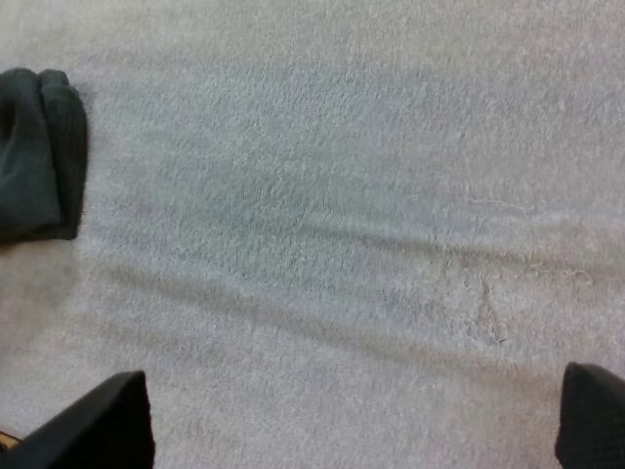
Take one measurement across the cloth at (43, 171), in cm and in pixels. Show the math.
Real size ≈ 15.5 cm
Endpoints: (43, 72), (43, 238)
Apparent size = 238 − 72 = 166 px
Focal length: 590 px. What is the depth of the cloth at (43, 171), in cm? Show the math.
Distance = focal length × real size / apparent size = 590 × 15.5 / 166 = 55.1 cm
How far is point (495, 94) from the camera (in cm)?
37.3
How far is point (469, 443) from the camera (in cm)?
33.0
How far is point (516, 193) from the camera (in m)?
0.350
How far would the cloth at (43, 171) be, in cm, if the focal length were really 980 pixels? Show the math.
Distance = focal length × real size / apparent size = 980 × 15.5 / 166 = 91.5 cm
